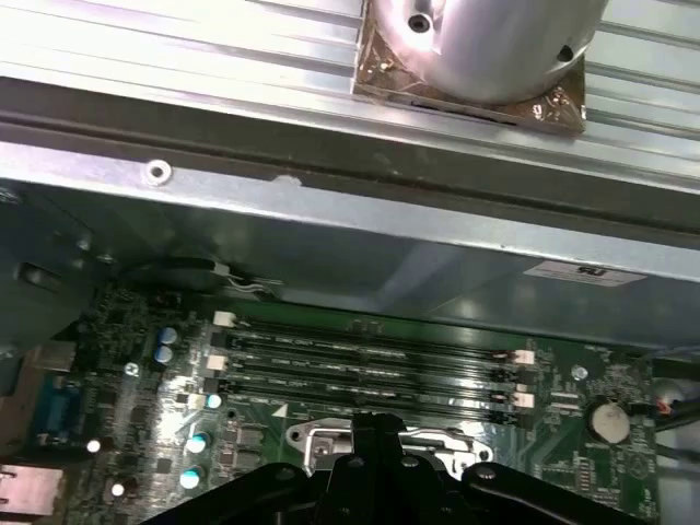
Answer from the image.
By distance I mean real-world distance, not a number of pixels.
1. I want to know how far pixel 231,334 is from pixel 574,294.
approx. 147 mm
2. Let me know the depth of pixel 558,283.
approx. 139 mm
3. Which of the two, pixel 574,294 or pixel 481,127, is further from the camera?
pixel 481,127
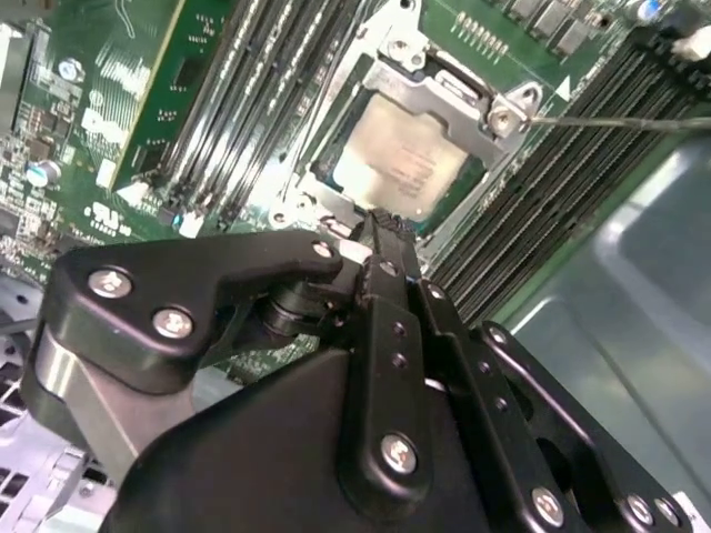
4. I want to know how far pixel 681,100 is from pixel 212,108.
approx. 174 mm
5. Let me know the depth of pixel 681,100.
approx. 161 mm
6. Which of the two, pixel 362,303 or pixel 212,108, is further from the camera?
pixel 212,108
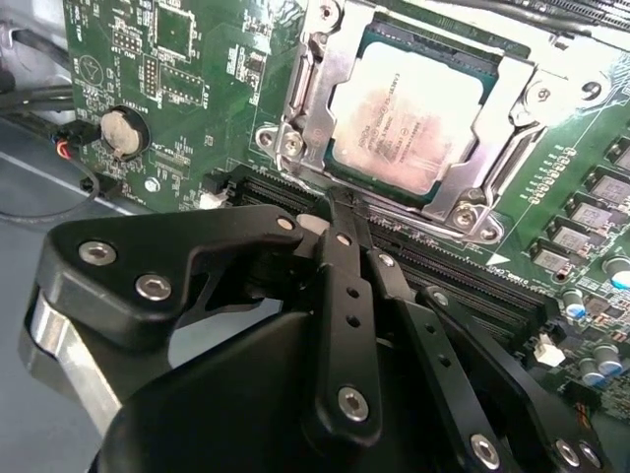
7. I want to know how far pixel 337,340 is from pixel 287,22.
approx. 109 mm
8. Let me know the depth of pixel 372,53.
approx. 121 mm
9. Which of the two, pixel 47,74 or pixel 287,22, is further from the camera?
pixel 47,74
